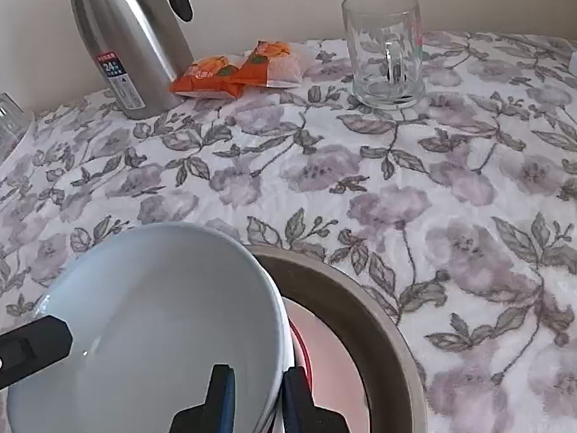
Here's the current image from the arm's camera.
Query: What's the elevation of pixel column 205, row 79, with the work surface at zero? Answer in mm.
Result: 32
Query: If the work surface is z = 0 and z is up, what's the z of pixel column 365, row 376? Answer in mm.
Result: 54
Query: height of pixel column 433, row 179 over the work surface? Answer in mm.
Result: 0
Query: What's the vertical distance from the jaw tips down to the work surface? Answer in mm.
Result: 134
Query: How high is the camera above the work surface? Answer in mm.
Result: 258
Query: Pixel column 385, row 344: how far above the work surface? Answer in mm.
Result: 56
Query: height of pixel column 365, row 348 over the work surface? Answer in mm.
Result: 53
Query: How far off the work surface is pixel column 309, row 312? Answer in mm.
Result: 56
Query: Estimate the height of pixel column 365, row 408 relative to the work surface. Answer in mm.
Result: 57
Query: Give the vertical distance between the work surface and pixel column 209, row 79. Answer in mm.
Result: 31
